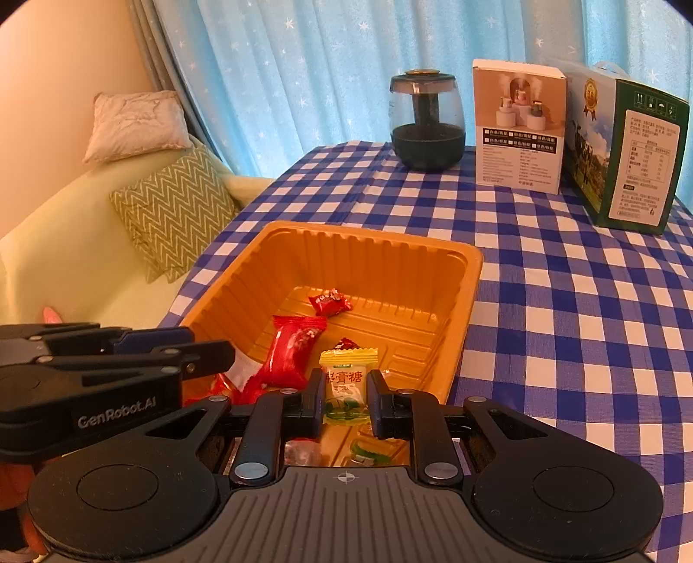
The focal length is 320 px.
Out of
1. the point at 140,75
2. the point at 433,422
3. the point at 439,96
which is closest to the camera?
the point at 433,422

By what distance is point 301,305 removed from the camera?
1.066ft

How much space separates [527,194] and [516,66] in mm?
192

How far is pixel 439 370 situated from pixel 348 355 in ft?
0.20

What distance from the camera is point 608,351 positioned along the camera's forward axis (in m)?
0.21

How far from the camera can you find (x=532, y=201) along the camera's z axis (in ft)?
1.26

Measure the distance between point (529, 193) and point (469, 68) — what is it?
398 mm

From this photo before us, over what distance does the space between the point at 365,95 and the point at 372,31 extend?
192mm

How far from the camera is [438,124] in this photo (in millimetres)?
453

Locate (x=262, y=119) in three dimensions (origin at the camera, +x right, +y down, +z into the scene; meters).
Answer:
(-0.302, -0.649, 1.014)

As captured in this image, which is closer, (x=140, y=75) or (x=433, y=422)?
(x=433, y=422)

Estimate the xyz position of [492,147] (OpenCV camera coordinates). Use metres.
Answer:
(0.209, -0.216, 0.393)

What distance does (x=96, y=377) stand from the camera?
86mm

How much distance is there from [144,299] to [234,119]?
76.7 cm

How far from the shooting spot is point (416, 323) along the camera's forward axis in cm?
28.5

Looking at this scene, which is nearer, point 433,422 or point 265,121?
point 433,422

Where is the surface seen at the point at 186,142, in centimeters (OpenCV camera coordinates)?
(-62.1, -60.9, 103.7)

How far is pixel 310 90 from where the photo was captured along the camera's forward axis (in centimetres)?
80.3

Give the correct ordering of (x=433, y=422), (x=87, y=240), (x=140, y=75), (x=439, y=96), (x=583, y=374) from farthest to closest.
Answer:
(x=140, y=75) → (x=87, y=240) → (x=439, y=96) → (x=583, y=374) → (x=433, y=422)

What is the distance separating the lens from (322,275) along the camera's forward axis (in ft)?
1.07

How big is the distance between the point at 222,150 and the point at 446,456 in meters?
1.43

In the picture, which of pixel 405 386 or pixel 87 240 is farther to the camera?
pixel 87 240

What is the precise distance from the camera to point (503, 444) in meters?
0.06
